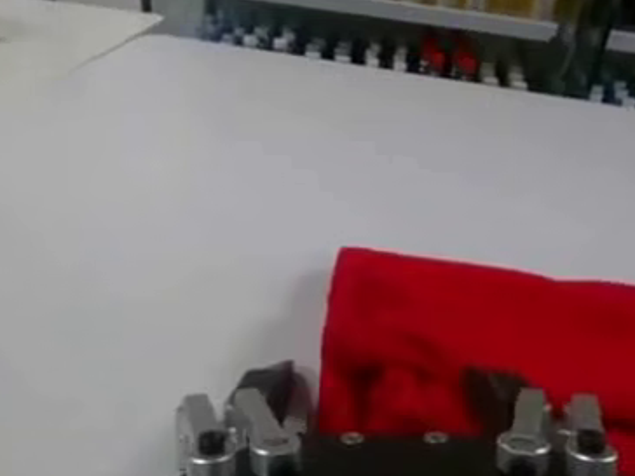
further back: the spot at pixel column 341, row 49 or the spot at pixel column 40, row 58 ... the spot at pixel column 341, row 49
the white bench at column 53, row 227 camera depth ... 31.8 cm
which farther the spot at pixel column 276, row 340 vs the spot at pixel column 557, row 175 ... the spot at pixel column 557, row 175
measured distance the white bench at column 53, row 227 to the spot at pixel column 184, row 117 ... 16.8 cm
